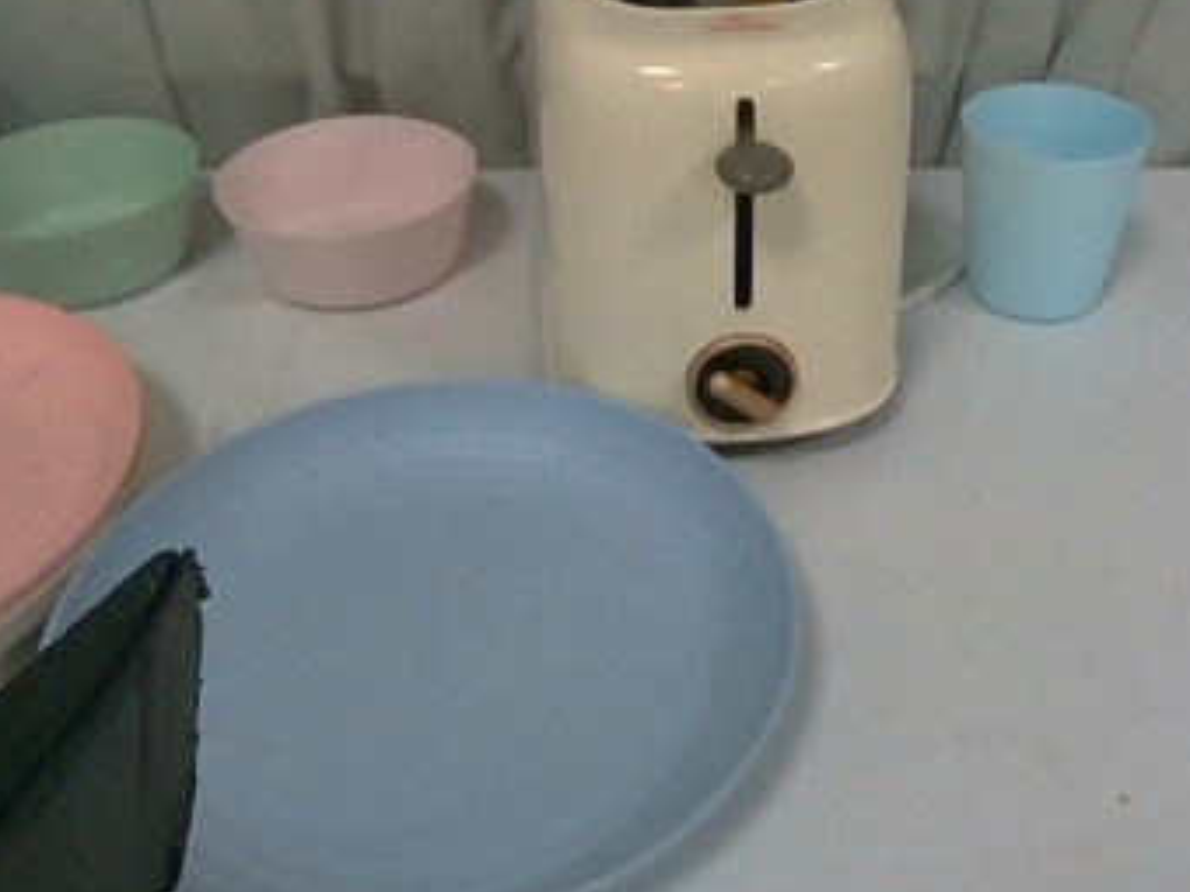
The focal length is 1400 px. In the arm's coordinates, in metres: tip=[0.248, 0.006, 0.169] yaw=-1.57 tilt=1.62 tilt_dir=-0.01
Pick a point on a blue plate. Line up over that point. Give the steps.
Blue plate: pixel (442, 655)
Where the gripper would land: below the picture
Offset right in the picture ≈ -0.064 m
Offset up in the picture ≈ 0.244 m
Picture right, in the arm's axes = (cos(yaw), sin(yaw)) = (cos(-1.57), sin(-1.57)) = (0.001, -1.000)
Picture up, in the arm's axes = (-sin(yaw), cos(yaw)) = (1.000, 0.001)
Move = offset right × picture right + offset up × picture up = -0.064 × (0.001, -1.000) + 0.244 × (1.000, 0.001) = (0.244, 0.064) m
Target = tip + move = (0.248, 0.006) + (0.244, 0.064) = (0.492, 0.070) m
Length of the move = √(0.244² + 0.064²) = 0.252 m
Already lined up (within 0.02 m)? 0.252 ≥ 0.02, so no
